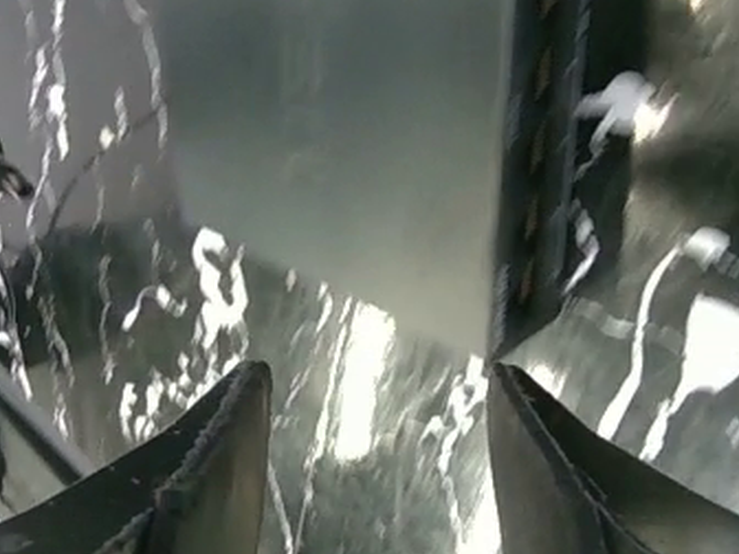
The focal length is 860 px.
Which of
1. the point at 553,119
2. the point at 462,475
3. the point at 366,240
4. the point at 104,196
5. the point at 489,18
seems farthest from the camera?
the point at 104,196

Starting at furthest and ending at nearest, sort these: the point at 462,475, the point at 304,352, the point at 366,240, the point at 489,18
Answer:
the point at 304,352
the point at 462,475
the point at 366,240
the point at 489,18

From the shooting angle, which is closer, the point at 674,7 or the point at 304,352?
the point at 674,7

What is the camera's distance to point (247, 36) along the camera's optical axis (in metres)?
0.182

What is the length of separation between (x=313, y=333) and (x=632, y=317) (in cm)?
10.5

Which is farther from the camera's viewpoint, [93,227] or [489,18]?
[93,227]

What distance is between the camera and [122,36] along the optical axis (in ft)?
0.860

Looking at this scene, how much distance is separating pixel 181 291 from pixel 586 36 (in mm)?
180

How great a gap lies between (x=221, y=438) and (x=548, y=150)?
87mm

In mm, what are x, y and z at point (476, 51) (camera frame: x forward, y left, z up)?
(143, -18, 38)

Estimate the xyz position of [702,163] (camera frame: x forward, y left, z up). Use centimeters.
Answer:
(14.9, -5.8, 2.0)

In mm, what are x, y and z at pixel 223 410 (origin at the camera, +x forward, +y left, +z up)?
(118, 20, -18)

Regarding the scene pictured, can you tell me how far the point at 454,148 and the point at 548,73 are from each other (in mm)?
21

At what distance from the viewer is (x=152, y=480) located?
9.4cm

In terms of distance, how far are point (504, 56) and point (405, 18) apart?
0.021m

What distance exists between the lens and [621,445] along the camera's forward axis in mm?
186

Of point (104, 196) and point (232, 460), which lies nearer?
point (232, 460)

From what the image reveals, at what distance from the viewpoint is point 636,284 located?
168 millimetres

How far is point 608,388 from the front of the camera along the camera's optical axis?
0.601ft

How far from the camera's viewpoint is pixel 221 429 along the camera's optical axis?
11.0 centimetres

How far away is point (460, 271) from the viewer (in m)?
0.165

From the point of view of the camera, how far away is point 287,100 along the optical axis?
7.14 inches

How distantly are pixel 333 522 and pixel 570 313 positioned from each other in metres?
0.136
